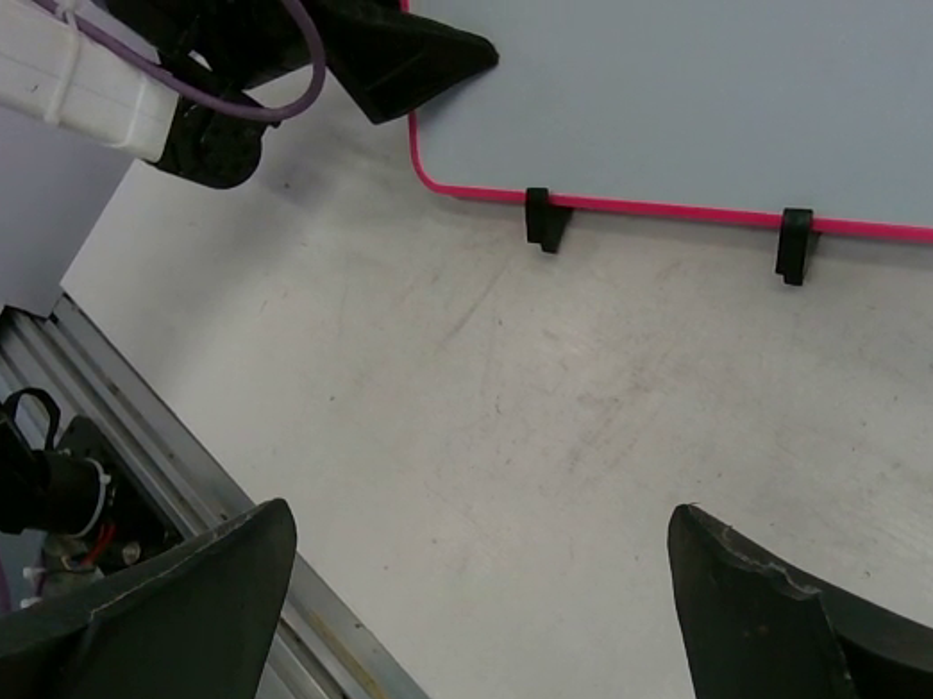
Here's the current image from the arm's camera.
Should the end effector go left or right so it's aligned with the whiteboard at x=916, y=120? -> Right, I think.
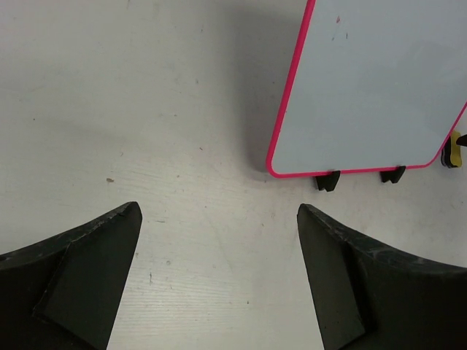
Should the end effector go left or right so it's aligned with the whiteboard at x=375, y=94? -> Right, I think.
